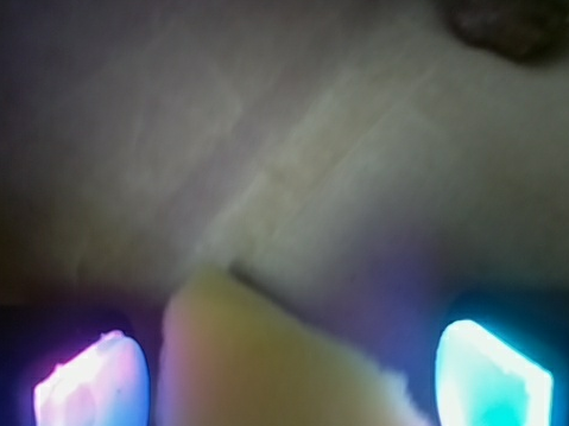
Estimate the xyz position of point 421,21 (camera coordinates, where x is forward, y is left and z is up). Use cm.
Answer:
(7.9, -2.9, 4.0)

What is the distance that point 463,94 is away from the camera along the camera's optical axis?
77 mm

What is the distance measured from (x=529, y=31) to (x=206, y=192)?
0.065 m

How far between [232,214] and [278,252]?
0.040 ft

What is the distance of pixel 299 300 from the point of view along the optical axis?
0.076 meters

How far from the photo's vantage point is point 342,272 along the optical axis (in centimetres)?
7.6

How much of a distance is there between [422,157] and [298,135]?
25 mm

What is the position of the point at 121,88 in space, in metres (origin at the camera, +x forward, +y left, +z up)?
(0.064, 0.027, 0.021)

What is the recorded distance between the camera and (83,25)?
0.176ft

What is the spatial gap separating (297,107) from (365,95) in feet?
0.046

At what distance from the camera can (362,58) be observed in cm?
7.9

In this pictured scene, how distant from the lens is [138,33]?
6.0cm

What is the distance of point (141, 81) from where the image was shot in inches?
2.56

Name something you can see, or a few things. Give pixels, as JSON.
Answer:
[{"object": "sponge", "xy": [272, 389]}]

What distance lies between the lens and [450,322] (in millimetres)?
71
